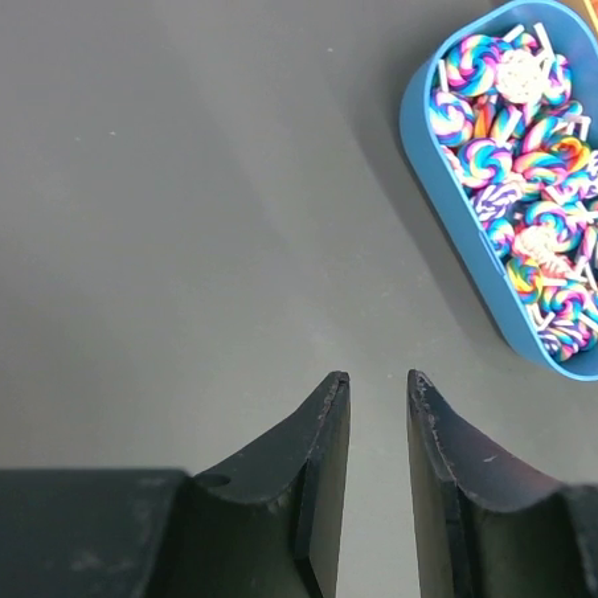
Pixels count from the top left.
1. the blue tray seen at column 594, row 89 less than 300 millimeters from the end effector fingertips
Return a boolean.
true
